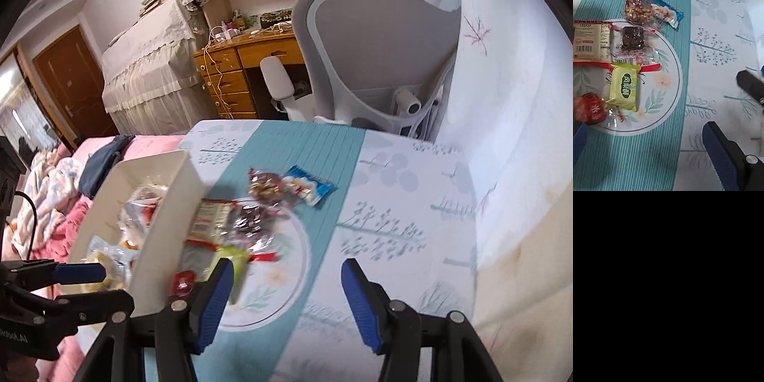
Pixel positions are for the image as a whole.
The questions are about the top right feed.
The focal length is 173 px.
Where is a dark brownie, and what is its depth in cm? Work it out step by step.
Location: (632, 37)
Opposite edges: (621, 38), (644, 38)
Apparent span = 644 - 621 = 23 px
Physical span ≈ 3.9 cm
Depth = focal length · physical span / apparent span = 173 · 3.9 / 23 = 29.3 cm
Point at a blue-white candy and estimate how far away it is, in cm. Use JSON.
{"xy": [666, 14], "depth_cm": 31.2}
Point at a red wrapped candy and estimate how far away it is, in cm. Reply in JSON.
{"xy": [588, 107], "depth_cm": 22.5}
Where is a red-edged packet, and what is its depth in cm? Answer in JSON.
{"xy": [589, 44], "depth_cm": 26.7}
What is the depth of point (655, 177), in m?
0.252
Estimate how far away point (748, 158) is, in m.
0.071
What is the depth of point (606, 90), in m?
0.270
